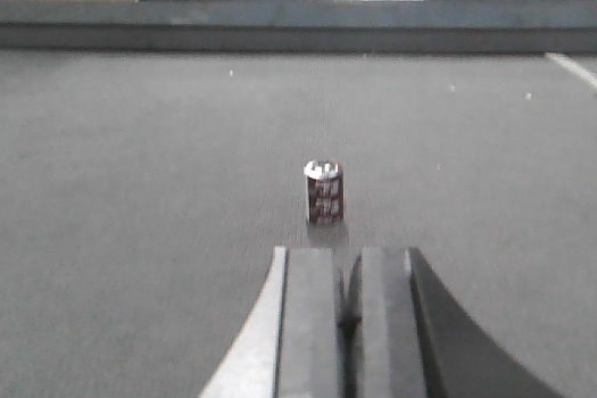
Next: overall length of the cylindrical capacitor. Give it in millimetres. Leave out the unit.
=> 50
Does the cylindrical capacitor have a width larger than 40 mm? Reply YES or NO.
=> NO
